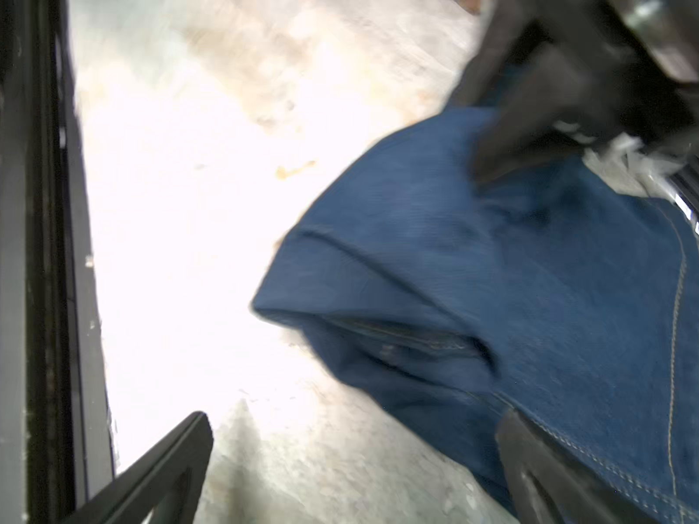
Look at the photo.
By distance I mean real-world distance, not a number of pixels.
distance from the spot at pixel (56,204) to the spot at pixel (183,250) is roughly 7.1 cm
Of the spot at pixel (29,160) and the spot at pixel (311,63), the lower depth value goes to the spot at pixel (29,160).
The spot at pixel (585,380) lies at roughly 15.6 cm from the camera.
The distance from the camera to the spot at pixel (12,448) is 10.6 cm.
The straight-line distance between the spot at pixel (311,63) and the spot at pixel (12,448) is 27.0 cm.
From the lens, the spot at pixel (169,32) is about 21.4 cm away.
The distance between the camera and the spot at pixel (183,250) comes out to 15.3 cm.
